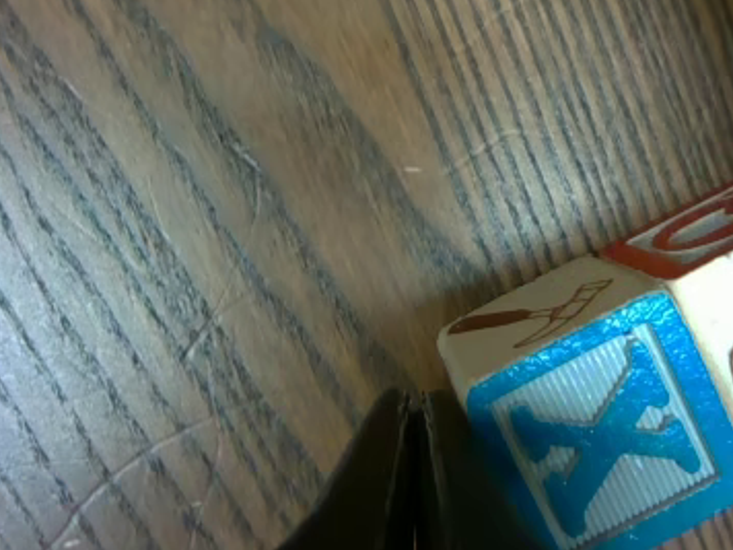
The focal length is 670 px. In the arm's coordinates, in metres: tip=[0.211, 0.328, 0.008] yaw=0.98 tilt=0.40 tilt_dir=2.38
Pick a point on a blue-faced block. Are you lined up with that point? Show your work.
Blue-faced block: pixel (604, 429)
Where the gripper would land: (403, 383)
Offset right in the picture: about 0.023 m
Offset up in the picture: about 0.006 m, after correcting for the viewing angle (in raw pixels, the point is below the landing spot)
Picture right, in the arm's axes = (cos(yaw), sin(yaw)) = (cos(0.98), sin(0.98)) = (0.557, 0.830)
Picture up, in the arm's axes = (-sin(yaw), cos(yaw)) = (-0.830, 0.557)
Move = offset right * picture right + offset up * picture up = 0.023 * (0.557, 0.830) + 0.006 * (-0.830, 0.557) = (0.008, 0.022) m
Target = tip + move = (0.211, 0.328) + (0.008, 0.022) = (0.219, 0.350) m
Length of the move = sqrt(0.008^2 + 0.022^2) = 0.023 m
Lined up (within 0.02 m)? 0.023 >= 0.02, so no
